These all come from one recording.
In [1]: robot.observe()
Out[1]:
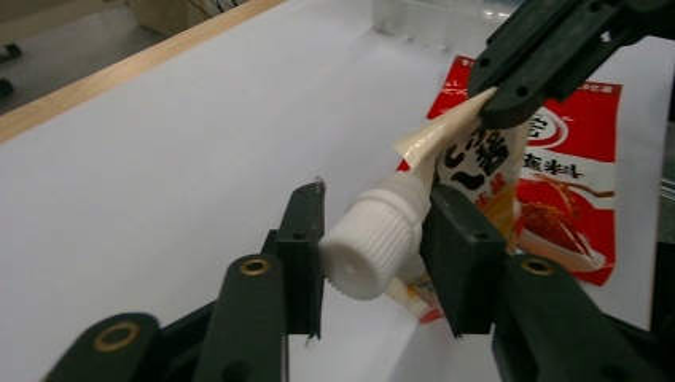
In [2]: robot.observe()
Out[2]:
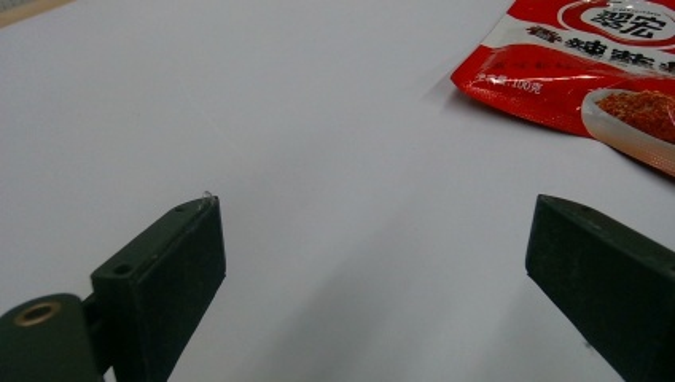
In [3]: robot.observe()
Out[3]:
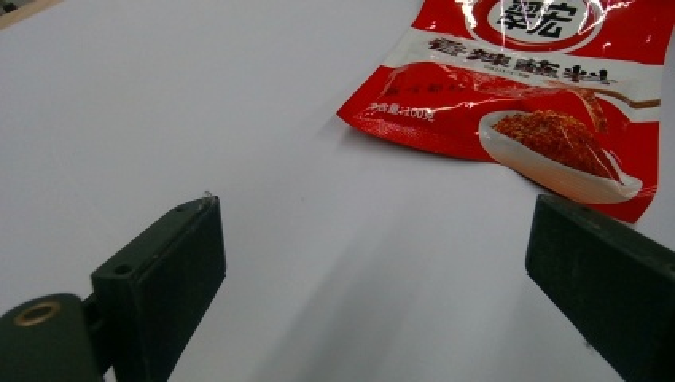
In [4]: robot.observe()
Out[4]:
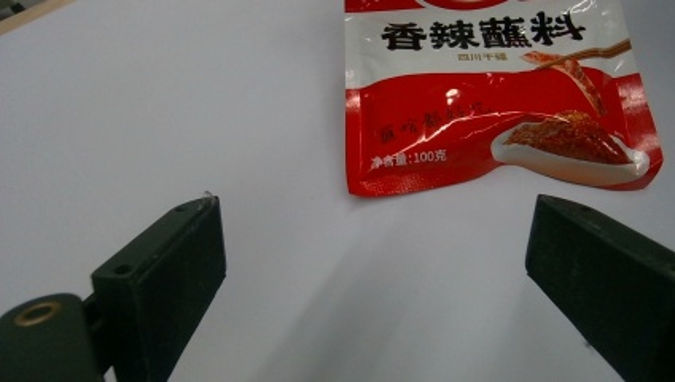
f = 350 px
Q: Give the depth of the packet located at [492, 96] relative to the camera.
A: 18.0 cm.
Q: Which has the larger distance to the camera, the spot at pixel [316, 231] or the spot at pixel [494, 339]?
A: The spot at pixel [316, 231].
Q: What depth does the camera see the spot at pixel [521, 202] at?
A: 17.1 cm.
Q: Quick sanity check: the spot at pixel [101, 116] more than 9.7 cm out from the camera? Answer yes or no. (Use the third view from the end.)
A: Yes.
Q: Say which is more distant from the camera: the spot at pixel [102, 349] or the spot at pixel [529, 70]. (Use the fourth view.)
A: The spot at pixel [529, 70].
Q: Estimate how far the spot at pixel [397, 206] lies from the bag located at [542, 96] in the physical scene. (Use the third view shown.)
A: 9.1 cm.
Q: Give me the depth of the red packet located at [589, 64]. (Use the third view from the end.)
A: 20.4 cm.
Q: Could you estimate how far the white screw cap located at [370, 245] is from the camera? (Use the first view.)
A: 7.6 cm.
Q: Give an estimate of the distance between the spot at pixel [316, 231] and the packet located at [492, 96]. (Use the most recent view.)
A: 11.5 cm.
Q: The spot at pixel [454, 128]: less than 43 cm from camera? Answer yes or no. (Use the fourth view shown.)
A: Yes.
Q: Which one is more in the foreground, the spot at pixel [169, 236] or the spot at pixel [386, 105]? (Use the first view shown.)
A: The spot at pixel [169, 236].
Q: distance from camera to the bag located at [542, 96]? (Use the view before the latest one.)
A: 17.1 cm.
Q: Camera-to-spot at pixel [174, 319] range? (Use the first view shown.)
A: 20.7 cm.
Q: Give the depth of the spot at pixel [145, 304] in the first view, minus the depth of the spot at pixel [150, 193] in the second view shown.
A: 2.8 cm.
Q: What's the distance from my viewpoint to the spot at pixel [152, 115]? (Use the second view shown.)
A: 22.1 cm.
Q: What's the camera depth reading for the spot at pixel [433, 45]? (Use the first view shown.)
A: 42.1 cm.
